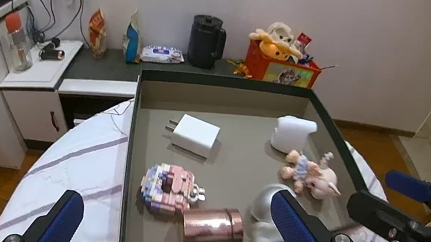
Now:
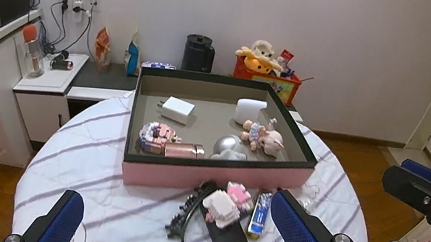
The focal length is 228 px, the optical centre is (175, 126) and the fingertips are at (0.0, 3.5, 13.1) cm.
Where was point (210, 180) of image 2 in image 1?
out of view
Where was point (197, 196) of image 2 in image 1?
out of view
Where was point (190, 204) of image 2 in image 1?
out of view
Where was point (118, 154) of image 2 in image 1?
[111, 215]
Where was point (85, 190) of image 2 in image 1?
out of view
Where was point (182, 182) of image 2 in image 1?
out of view
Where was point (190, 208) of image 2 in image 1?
out of view
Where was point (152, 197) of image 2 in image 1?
out of view
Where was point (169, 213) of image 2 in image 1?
out of view
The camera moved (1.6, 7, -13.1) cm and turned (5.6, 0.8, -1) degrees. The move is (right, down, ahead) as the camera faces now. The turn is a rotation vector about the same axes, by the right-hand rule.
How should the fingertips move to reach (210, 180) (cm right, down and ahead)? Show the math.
Same point in image 1: out of view, so can't triangulate
Depth by eye: about 29.6 cm
Right of the camera: about 4.8 cm
Down from the camera: about 7.2 cm
From the fingertips = (right, down, depth) - fingertips = (4.8, 7.2, 29.6) - (0.0, 3.5, 13.1) = (4.8, 3.7, 16.5) cm
Between the fingers? no
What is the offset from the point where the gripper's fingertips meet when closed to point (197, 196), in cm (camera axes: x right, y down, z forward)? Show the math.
Same point in image 1: out of view, so can't triangulate
Depth by eye: about 28.0 cm
Right of the camera: about 2.9 cm
Down from the camera: about 8.9 cm
From the fingertips = (right, down, depth) - fingertips = (2.9, 8.9, 28.0) - (0.0, 3.5, 13.1) = (2.9, 5.4, 14.9) cm
Between the fingers? no
